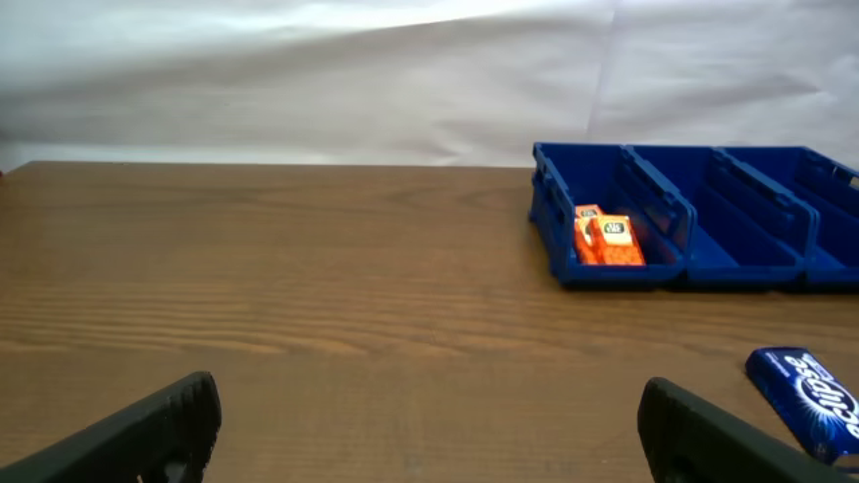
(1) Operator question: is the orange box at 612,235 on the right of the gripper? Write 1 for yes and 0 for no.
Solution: 1
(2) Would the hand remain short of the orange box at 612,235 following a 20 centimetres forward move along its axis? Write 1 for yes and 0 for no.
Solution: 1
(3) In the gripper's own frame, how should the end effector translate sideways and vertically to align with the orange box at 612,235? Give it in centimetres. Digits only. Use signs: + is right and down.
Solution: [+15.3, +9.3]
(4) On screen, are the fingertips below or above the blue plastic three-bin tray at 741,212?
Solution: below
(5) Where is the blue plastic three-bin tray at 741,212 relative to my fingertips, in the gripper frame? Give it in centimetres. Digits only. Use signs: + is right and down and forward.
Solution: [+28.7, +8.5, +33.1]
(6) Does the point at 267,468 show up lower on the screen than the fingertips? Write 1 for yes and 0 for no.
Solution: 1
